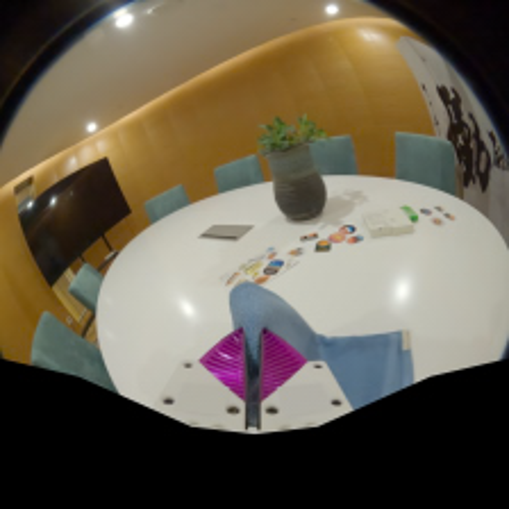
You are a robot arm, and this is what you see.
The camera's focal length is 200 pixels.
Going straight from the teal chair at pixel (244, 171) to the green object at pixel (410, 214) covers 156 cm.
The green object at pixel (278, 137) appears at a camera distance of 54 cm.
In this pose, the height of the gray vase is 26 cm.
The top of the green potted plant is 35 cm above the work surface.
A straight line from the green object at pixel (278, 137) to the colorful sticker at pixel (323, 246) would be 36 cm long.
